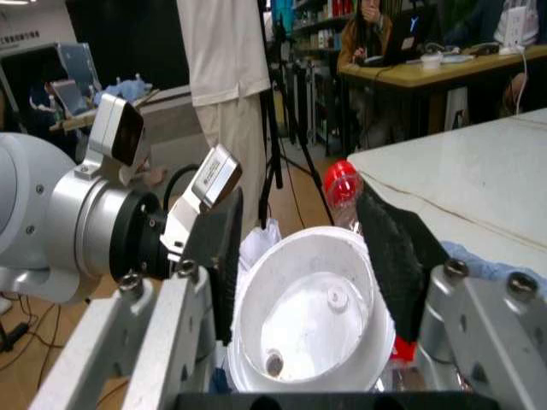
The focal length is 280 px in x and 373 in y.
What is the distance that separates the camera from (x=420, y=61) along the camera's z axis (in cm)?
165.8

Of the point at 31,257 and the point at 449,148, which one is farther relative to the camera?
the point at 449,148

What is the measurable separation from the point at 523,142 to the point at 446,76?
93.6cm

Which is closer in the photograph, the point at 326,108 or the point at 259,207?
the point at 259,207

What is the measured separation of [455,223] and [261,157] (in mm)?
856

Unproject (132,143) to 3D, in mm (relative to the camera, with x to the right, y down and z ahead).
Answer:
(-132, -46, 262)

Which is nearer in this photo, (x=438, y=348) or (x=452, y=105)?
(x=438, y=348)

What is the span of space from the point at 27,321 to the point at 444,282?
7.206 ft

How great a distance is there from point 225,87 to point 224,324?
39.71 inches

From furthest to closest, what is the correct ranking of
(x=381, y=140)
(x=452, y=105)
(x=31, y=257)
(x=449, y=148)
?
(x=452, y=105), (x=381, y=140), (x=449, y=148), (x=31, y=257)

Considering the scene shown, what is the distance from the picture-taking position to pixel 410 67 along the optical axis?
1620 mm

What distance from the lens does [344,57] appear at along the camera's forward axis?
2218 millimetres

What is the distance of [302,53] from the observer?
375.4cm

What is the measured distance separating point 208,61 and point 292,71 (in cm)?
225.7

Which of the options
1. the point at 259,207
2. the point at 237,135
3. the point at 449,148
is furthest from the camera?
the point at 259,207

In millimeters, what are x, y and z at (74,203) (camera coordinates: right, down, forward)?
(-163, -3, 228)

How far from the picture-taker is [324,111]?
2990 millimetres

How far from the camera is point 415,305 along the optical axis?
92mm

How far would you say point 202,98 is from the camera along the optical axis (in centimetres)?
104.6

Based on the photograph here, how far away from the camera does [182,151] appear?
12.160 ft

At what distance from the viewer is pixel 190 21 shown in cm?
100.9

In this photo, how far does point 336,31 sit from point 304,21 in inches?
33.77

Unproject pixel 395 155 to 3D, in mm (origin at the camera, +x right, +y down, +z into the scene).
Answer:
(272, -85, 602)
